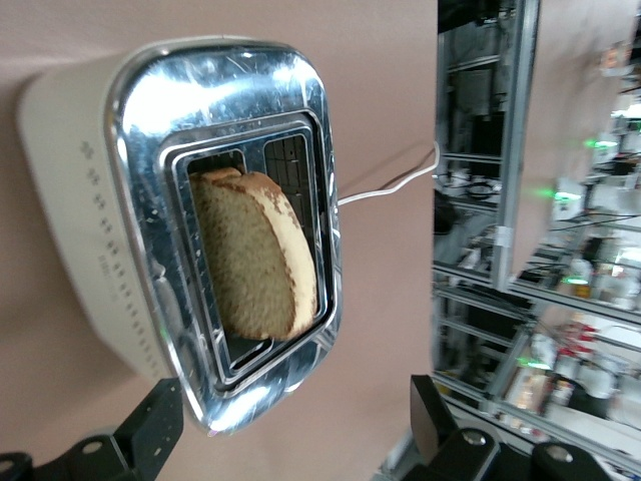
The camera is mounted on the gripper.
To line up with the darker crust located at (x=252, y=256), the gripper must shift left.
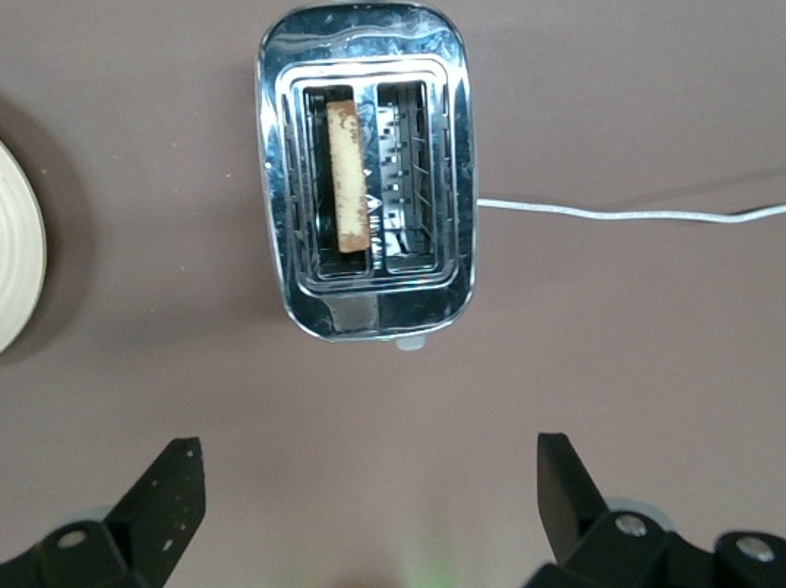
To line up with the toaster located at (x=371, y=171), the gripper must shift left.
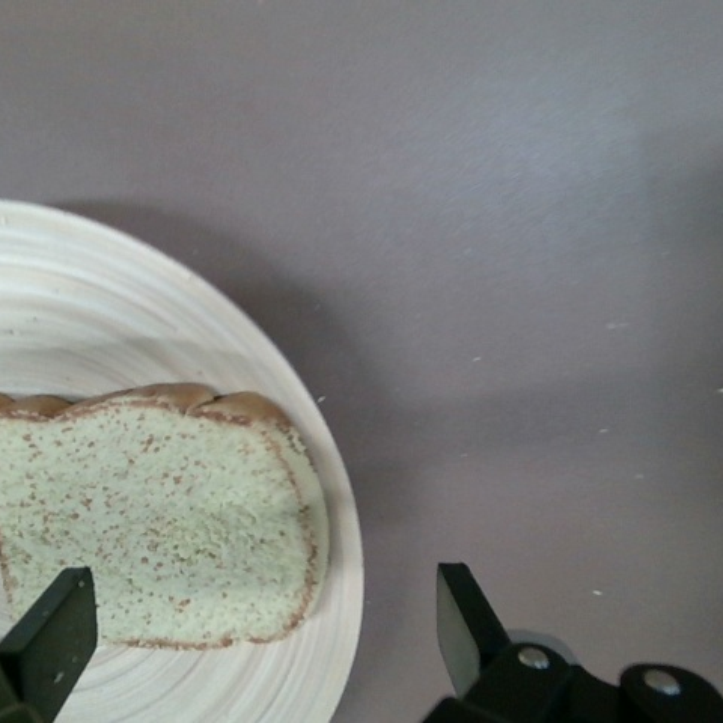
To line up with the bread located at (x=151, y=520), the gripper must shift left.
